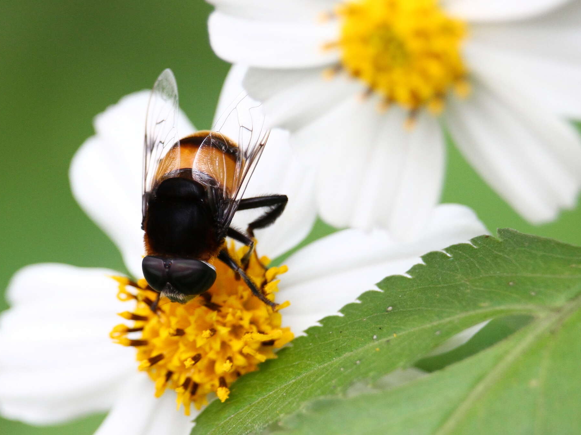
<question>depth from camera for the hoverfly at (199,194)
(Unit: cm)</question>
<answer>5.8 centimeters.</answer>
<question>What is the longest measurement of the hoverfly at (199,194)? (Unit: cm)</question>
<answer>1.3 centimeters.</answer>
